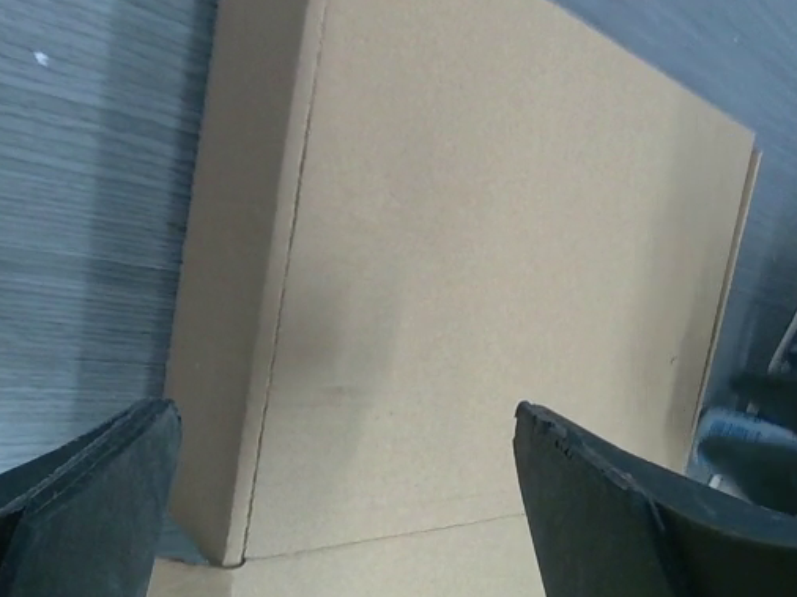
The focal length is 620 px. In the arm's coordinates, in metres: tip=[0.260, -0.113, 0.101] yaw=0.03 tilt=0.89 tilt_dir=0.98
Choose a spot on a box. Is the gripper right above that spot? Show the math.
Box: pixel (463, 213)
Going straight down, the gripper lands at: (290, 390)
Gap right in the picture: about 0.062 m
Gap up in the picture: about 0.048 m
Picture right, in the arm's axes = (cos(yaw), sin(yaw)) = (cos(0.03), sin(0.03)) = (1.000, 0.030)
Picture up, in the arm's axes = (-sin(yaw), cos(yaw)) = (-0.030, 1.000)
Move = gap right * picture right + gap up * picture up = 0.062 * (1.000, 0.030) + 0.048 * (-0.030, 1.000) = (0.061, 0.050) m
Goal = tip + move = (0.260, -0.113) + (0.061, 0.050) = (0.321, -0.063) m
Length of the move = sqrt(0.061^2 + 0.050^2) = 0.079 m
Lined up (within 0.02 m)? 0.079 >= 0.02, so no
